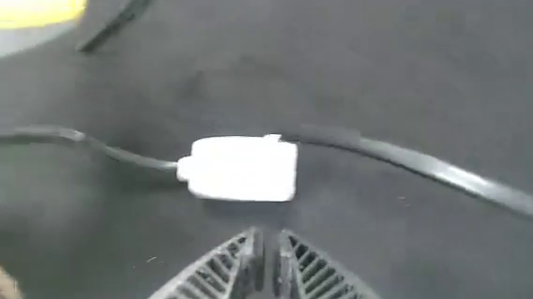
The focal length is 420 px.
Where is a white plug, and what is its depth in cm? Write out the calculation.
Position in the image: (226, 168)
Opposite edges: (177, 168), (296, 168)
Size in the image = 296 − 177 = 119 px
Physical size ≈ 5.9 cm
Distance = focal length × physical size / size in the image = 420 × 5.9 / 119 = 20.8 cm
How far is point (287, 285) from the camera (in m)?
0.119
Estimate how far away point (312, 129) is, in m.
0.226
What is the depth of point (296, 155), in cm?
22.3
